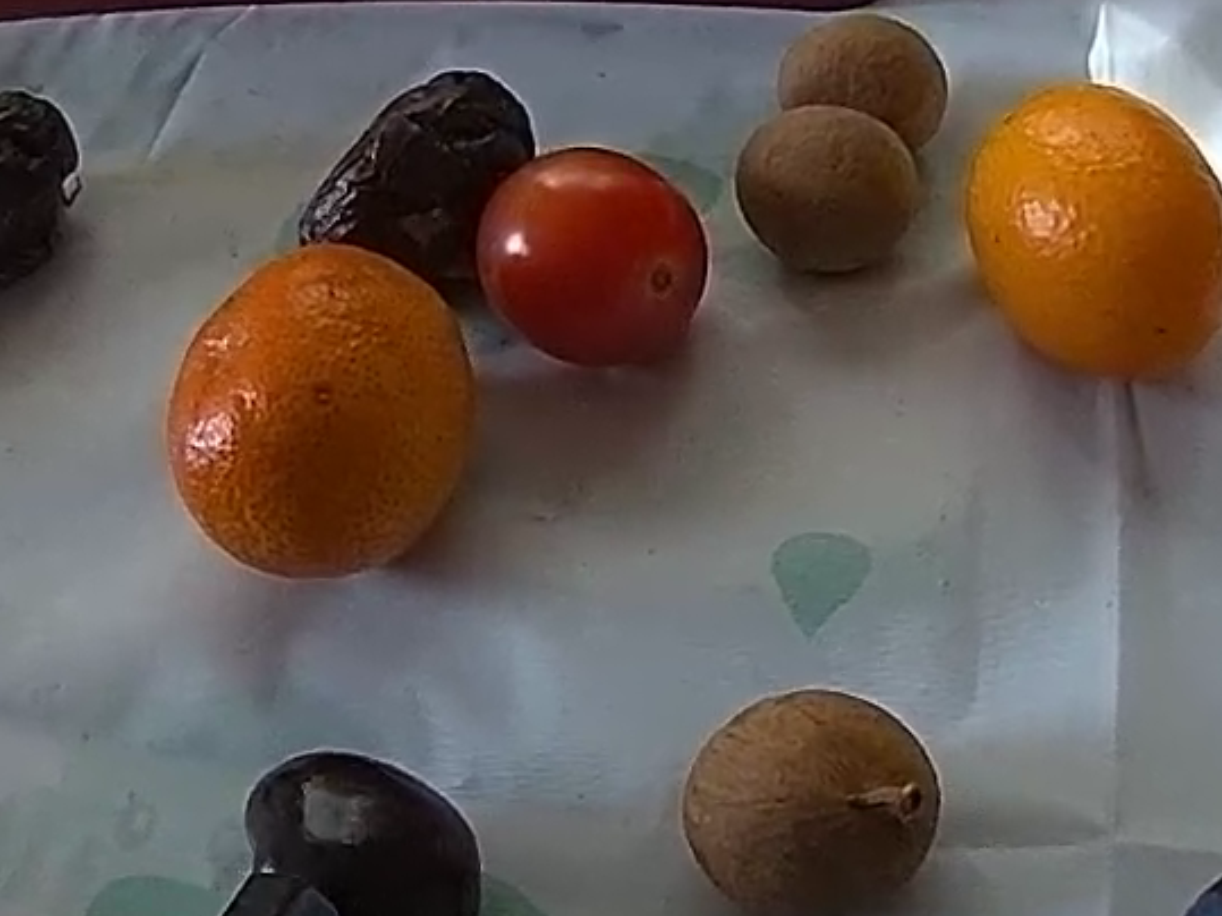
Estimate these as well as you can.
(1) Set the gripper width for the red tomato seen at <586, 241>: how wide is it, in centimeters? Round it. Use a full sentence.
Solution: Measured across, the red tomato seen at <586, 241> comes to 3 centimeters.
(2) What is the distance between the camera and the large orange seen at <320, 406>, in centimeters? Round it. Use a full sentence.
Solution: The z-distance from the camera to the large orange seen at <320, 406> is 15 centimeters.
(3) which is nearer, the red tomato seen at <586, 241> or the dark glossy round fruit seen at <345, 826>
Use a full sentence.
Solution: Of the red tomato seen at <586, 241> and the dark glossy round fruit seen at <345, 826>, the lower depth value goes to the dark glossy round fruit.
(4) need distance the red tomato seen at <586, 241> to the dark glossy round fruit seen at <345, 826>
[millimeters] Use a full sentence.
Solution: A straight line from the red tomato seen at <586, 241> to the dark glossy round fruit seen at <345, 826> would be 81 millimeters long.
